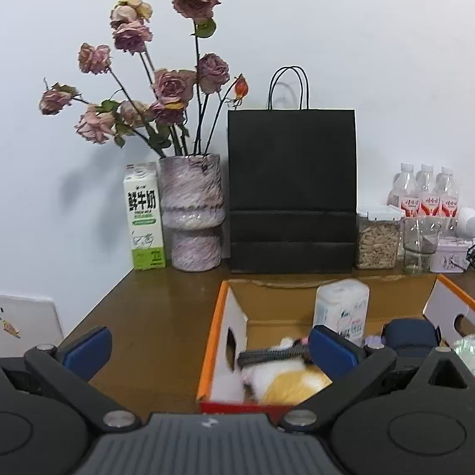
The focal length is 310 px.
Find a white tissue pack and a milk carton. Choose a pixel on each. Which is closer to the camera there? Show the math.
White tissue pack: pixel (340, 306), depth ≈ 32.7 cm
Milk carton: pixel (145, 217), depth ≈ 66.3 cm
Comparison: 32.7 < 66.3
Answer: white tissue pack
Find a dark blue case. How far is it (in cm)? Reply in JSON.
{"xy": [411, 337], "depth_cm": 30.1}
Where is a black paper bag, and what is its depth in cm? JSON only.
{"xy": [292, 190], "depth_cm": 58.5}
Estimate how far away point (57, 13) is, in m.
0.618
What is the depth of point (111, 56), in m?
0.650
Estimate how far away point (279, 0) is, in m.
0.546
